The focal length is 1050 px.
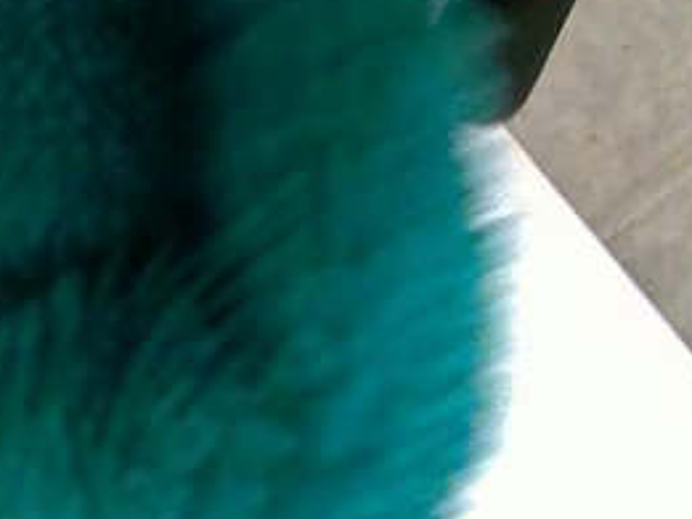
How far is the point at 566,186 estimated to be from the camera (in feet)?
2.25

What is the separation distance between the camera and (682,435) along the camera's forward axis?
1.521 feet

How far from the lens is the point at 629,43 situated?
671mm

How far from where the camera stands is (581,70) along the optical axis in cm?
68.3

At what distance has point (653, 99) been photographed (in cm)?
66.3

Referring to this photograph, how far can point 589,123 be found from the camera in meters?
0.68

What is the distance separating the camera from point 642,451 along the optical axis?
394mm
